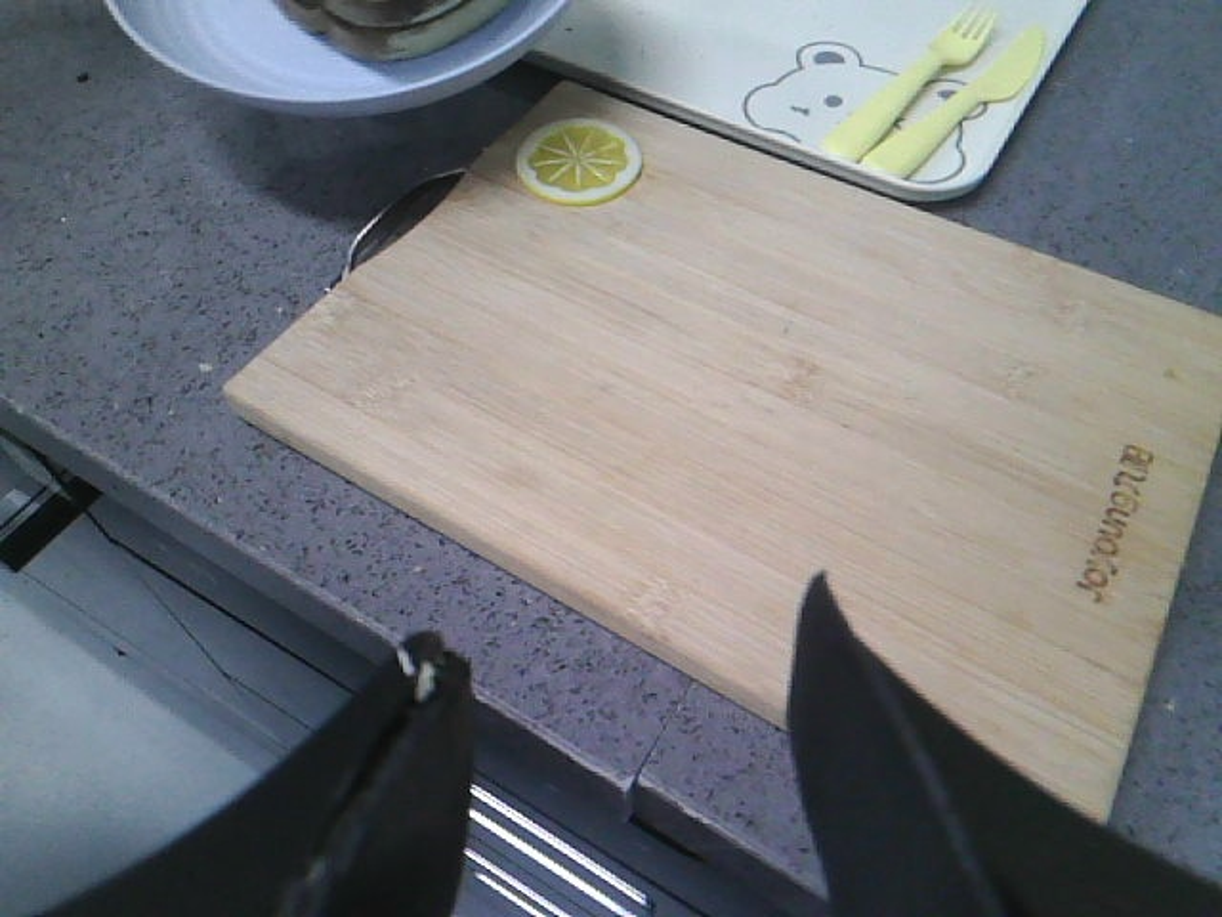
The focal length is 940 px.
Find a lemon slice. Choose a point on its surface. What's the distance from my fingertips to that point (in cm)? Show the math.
Where the fingertips would meet: pixel (629, 694), depth ≈ 11.7 cm
Lemon slice: pixel (579, 161), depth ≈ 43.3 cm
Ahead = object depth − fingertip depth = 43.3 − 11.7 = 31.6 cm
Right of the fingertips ≈ -1.5 cm
Down from the fingertips ≈ -15.8 cm
Distance = √(ahead² + right² + down²) = √(31.6² + (-1.5)² + (-15.8)²) = 35.4 cm
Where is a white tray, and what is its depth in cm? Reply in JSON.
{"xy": [766, 71], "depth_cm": 50.5}
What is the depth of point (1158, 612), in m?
0.304
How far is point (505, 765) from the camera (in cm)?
36.1
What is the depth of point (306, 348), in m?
0.370
